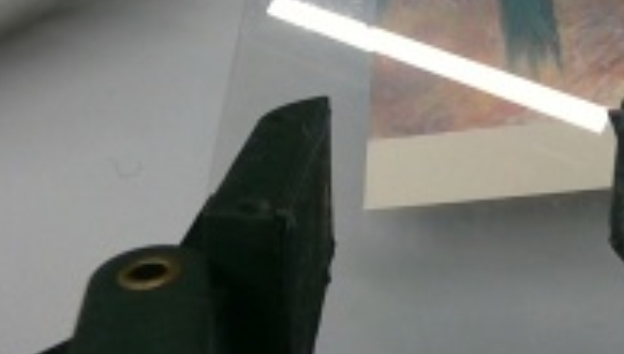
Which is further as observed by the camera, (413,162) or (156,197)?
(156,197)

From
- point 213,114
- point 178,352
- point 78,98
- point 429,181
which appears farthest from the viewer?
point 78,98

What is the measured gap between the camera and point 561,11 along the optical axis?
0.650ft

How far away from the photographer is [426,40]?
0.685ft

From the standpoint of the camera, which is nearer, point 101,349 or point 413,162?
point 101,349

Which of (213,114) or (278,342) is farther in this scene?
(213,114)

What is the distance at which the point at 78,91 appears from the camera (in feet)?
1.021

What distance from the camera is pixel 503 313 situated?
0.184 m

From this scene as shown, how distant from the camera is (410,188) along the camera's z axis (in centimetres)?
18.5

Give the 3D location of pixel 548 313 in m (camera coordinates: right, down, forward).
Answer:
(0.062, 0.036, 0.180)

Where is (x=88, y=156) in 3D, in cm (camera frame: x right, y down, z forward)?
(-8.3, -0.9, 27.9)

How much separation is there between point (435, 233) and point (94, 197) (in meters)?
0.125

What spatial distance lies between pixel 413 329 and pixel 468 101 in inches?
2.52

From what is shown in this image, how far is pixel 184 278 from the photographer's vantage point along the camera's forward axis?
7.1cm

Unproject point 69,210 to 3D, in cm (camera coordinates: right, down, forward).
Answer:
(-8.3, 1.1, 26.0)

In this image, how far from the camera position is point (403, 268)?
0.203 m

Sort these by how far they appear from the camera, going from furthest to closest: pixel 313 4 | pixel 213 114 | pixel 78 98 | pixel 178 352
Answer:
pixel 78 98 > pixel 213 114 > pixel 313 4 > pixel 178 352

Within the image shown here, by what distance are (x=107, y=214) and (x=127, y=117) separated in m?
0.051

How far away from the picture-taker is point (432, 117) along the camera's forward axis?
0.636 ft

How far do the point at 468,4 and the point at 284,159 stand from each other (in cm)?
14.6

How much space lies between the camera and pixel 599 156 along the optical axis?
17.1 cm

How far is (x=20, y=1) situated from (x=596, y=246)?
0.324 meters

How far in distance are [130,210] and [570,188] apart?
15.0 centimetres
